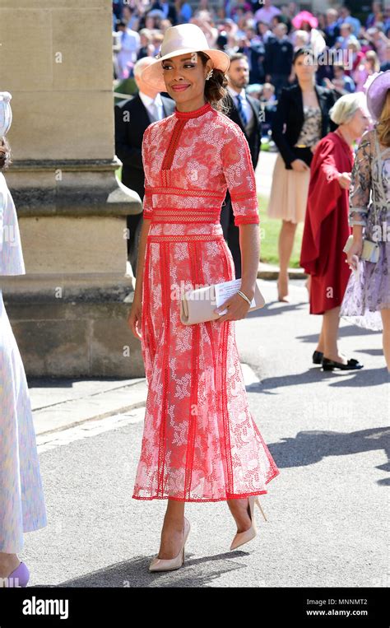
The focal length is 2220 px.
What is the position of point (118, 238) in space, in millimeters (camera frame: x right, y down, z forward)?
(-492, -489, 14347)

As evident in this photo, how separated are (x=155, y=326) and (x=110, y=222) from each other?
19.0 feet

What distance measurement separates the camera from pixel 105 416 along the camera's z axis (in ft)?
41.8

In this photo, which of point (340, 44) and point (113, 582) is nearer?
point (113, 582)

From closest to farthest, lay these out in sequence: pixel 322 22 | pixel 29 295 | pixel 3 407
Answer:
pixel 3 407 → pixel 29 295 → pixel 322 22

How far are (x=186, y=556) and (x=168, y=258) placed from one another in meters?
1.19

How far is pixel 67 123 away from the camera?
14139 millimetres

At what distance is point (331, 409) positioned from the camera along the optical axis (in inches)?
521

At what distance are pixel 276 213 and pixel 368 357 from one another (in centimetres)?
495

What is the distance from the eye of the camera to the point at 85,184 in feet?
46.9

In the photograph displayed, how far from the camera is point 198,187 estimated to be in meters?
8.37

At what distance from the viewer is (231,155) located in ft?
27.2

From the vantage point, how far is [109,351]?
46.5ft

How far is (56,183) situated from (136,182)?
4010mm

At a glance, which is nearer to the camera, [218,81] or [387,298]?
[218,81]

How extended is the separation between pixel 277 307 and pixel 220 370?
11.8m

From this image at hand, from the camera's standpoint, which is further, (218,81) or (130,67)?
(130,67)

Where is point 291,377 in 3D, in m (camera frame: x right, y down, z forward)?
(0.66, 0.43, 15.05)

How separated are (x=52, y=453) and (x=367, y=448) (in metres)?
1.68

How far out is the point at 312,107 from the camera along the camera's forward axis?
2012 centimetres

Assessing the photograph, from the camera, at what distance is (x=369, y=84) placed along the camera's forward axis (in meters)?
12.3

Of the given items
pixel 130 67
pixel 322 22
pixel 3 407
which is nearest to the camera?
pixel 3 407

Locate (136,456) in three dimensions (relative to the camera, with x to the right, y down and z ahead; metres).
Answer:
(-0.30, 0.72, 11.28)
